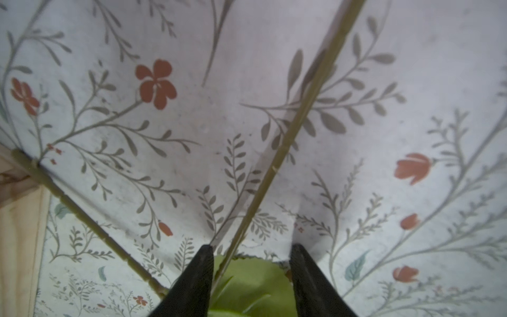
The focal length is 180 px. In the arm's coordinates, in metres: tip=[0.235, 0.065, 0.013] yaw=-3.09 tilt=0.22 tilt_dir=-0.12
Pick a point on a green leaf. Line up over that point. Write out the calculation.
Green leaf: at (255, 277)
Where the gripper would land: (254, 246)
Gap right in the image ≈ 0.002 m
Gap up in the image ≈ -0.020 m
Image right, in the arm's axes = (cos(yaw), sin(yaw)) = (cos(-3.09), sin(-3.09)) = (-0.999, -0.052)
Image up, in the arm's axes = (-sin(yaw), cos(yaw)) = (0.052, -0.999)
Move = gap right × image right + gap up × image up = 0.002 × (-0.999, -0.052) + (-0.020) × (0.052, -0.999) = (-0.003, 0.020) m
Goal = tip + move = (0.235, 0.065) + (-0.003, 0.020) = (0.232, 0.085) m
Length of the move = √((-0.003)² + 0.020²) = 0.02022 m
Lined up already (within 0.02 m)? 0.02022 ≥ 0.02, so no
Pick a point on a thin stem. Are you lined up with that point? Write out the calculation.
Thin stem: at (287, 142)
Where the gripper would land: (254, 246)
Gap right in the image ≈ 0.013 m
Gap up in the image ≈ 0.059 m
Image right, in the arm's axes = (cos(yaw), sin(yaw)) = (cos(-3.09), sin(-3.09)) = (-0.999, -0.052)
Image up, in the arm's axes = (-sin(yaw), cos(yaw)) = (0.052, -0.999)
Move = gap right × image right + gap up × image up = 0.013 × (-0.999, -0.052) + 0.059 × (0.052, -0.999) = (-0.010, -0.060) m
Goal = tip + move = (0.235, 0.065) + (-0.010, -0.060) = (0.225, 0.005) m
Length of the move = √((-0.010)² + (-0.060)²) = 0.061 m
Lined up (within 0.02 m)? 0.061 ≥ 0.02, so no
